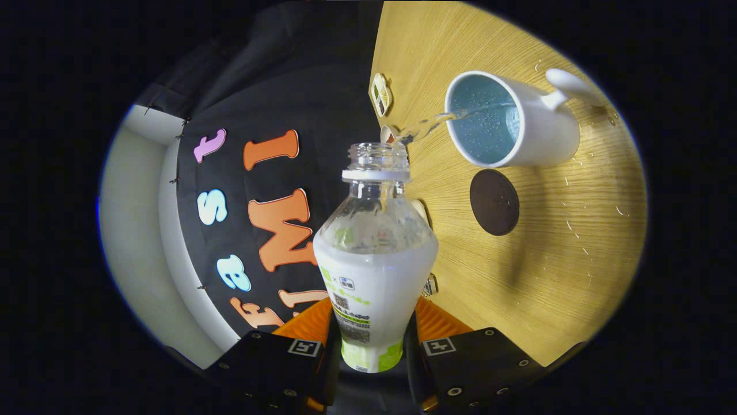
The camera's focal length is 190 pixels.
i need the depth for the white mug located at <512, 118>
0.110 metres.
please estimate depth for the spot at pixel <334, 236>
0.079 metres.
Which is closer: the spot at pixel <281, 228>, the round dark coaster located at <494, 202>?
The round dark coaster located at <494, 202>.
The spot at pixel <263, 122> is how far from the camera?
0.690 metres.
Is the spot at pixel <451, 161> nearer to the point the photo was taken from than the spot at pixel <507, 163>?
No.
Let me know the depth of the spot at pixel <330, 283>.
0.083 metres.
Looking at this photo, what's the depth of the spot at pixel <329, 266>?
0.076 metres.
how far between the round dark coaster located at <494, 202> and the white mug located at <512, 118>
0.134 metres.
